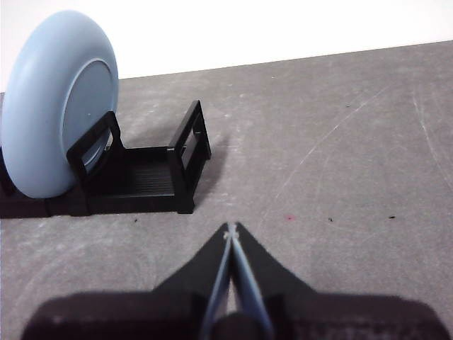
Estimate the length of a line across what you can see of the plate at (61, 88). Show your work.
True size ~ 17.2 cm
Edge pixels: (12, 180), (98, 26)
Size in the image = sqrt((98 - 12)**2 + (180 - 26)**2) = 176 px
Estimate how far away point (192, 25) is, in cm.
71.9
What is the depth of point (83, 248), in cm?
30.8
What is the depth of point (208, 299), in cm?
7.7
